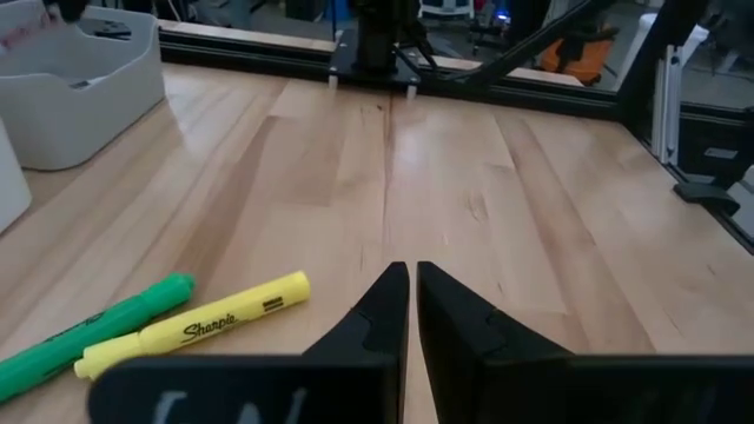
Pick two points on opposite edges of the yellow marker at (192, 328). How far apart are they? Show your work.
True size ≈ 1.8 cm
Edges: (186, 310), (197, 340)
Apparent size = √((197 - 186)² + (340 - 310)²) = 32 px
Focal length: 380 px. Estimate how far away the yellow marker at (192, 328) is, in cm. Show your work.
Distance = focal length × true size / apparent size = 380 × 1.8 / 32 = 21.4 cm
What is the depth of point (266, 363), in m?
0.04
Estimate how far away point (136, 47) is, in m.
0.40
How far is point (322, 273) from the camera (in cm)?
26.5
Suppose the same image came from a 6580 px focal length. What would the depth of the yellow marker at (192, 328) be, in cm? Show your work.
Distance = focal length × true size / apparent size = 6580 × 1.8 / 32 = 370.1 cm
